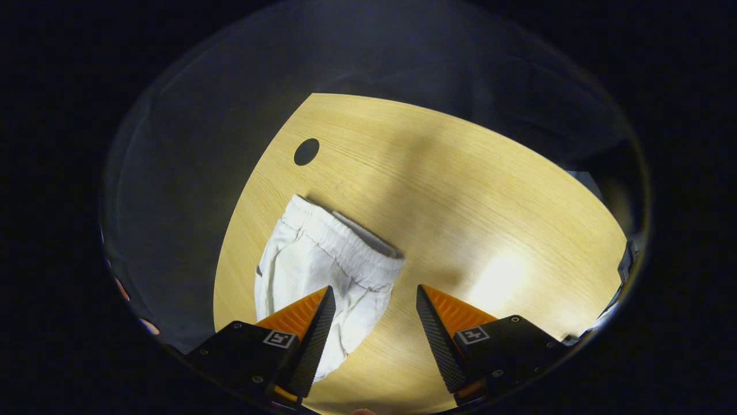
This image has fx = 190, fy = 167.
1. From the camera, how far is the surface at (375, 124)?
Approximately 0.239 m
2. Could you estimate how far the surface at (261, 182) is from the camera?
Approximately 0.314 m
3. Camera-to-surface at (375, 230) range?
Approximately 0.202 m
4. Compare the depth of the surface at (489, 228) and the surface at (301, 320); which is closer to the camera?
The surface at (301, 320)
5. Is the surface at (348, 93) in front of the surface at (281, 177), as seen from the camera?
Nope
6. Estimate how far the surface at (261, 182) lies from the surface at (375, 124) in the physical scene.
Approximately 0.247 m
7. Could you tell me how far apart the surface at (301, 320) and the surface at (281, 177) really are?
Approximately 0.269 m
